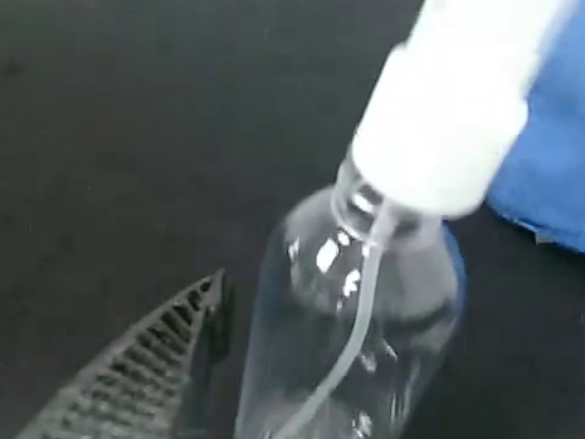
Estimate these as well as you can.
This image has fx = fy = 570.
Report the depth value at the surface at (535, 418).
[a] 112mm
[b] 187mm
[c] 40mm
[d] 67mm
[b] 187mm

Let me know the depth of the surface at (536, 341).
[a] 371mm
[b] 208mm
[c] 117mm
[b] 208mm

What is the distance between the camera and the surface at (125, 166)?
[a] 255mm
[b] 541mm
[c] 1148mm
[a] 255mm

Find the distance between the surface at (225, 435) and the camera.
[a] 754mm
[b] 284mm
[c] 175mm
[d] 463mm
[c] 175mm

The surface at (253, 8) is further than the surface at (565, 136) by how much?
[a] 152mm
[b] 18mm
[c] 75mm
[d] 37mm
[a] 152mm

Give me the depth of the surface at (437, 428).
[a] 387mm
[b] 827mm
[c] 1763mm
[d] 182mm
[d] 182mm

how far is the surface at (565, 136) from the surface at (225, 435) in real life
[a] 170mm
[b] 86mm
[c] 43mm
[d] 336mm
[a] 170mm

